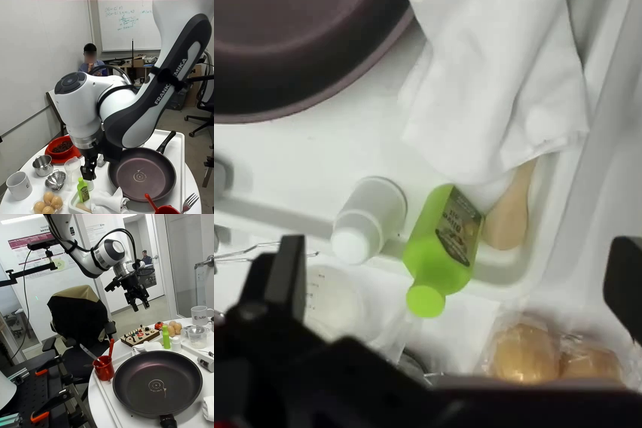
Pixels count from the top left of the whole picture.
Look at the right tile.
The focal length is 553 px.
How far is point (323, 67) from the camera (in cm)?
36.8
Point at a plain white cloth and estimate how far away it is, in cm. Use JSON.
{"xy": [496, 46], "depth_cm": 30.0}
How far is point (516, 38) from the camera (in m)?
0.293
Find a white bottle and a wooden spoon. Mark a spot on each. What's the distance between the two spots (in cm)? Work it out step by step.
White bottle: at (369, 217), depth ≈ 37.8 cm
Wooden spoon: at (511, 214), depth ≈ 39.1 cm
Difference across the image ≈ 10.1 cm
Depth difference = 39.1 - 37.8 = 1.3 cm
Distance = √(difference across the image² + depth difference²) = √(10.1² + 1.3²) = 10.2 cm
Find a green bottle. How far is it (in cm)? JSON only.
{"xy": [443, 243], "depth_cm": 34.5}
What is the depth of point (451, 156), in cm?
35.4
